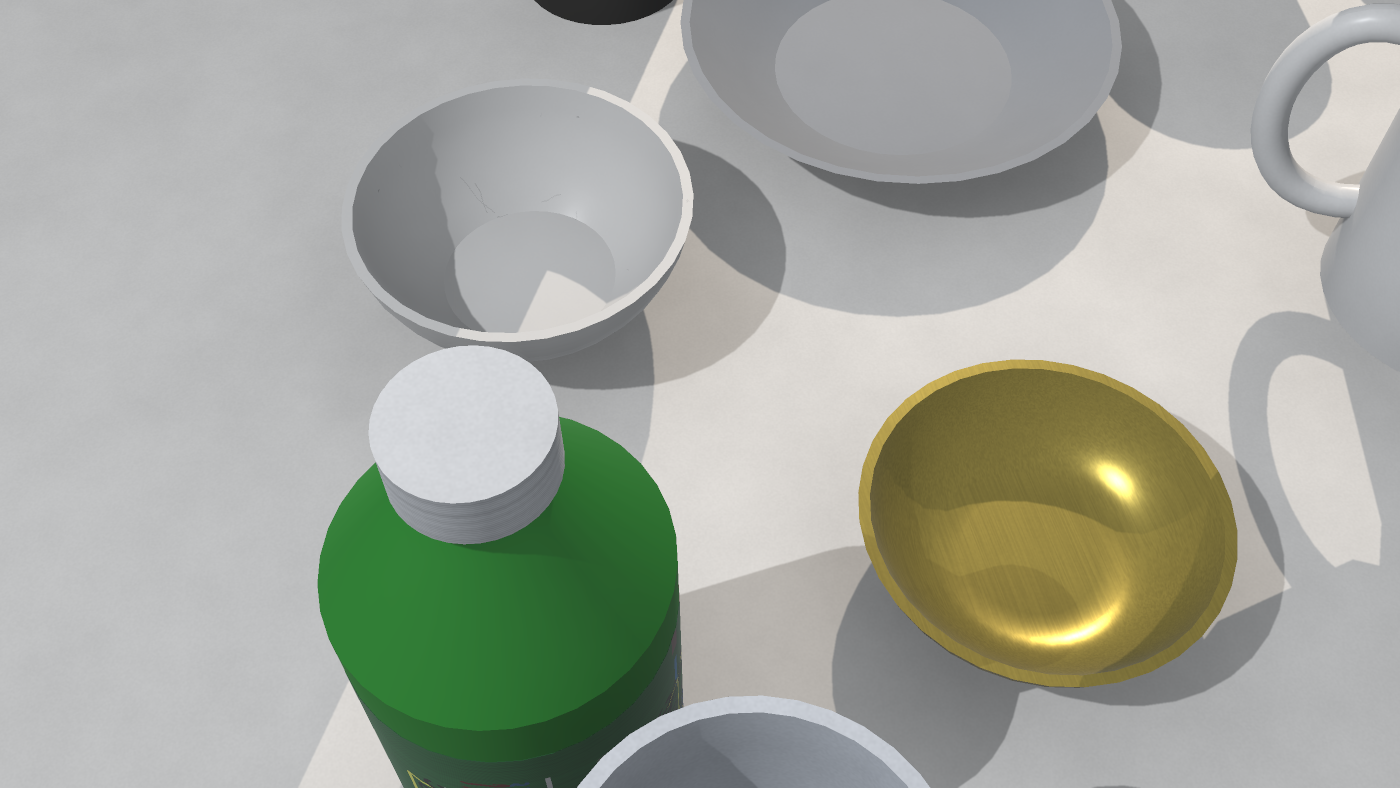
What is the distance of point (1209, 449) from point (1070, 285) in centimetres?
6.6

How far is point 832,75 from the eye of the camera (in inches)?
19.07

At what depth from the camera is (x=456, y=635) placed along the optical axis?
0.24 m

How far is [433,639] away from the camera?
0.24 m

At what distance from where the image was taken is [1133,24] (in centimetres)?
50.4

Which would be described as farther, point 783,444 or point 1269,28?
point 1269,28

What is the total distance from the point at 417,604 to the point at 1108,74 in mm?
309

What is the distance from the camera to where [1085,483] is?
1.287 feet

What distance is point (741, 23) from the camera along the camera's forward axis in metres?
0.49

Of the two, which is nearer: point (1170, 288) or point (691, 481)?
point (691, 481)

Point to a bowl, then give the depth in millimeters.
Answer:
(1047, 523), 386 millimeters

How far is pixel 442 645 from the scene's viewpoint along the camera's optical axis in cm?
24.2

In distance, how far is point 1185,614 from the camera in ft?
1.17

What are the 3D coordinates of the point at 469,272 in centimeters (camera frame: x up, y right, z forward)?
(3.7, -7.0, 43.7)

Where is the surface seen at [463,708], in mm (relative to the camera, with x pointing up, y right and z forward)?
(-54, -40, 246)

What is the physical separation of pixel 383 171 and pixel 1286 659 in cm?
28.3

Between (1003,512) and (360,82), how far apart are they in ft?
0.86

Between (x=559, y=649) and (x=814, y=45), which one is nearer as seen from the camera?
(x=559, y=649)
